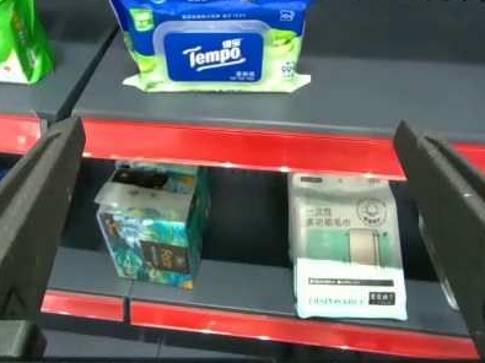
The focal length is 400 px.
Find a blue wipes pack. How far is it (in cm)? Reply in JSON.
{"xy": [214, 41], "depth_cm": 39.1}
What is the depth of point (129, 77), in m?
0.47
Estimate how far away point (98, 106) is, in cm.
42.7
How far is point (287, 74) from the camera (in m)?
0.42
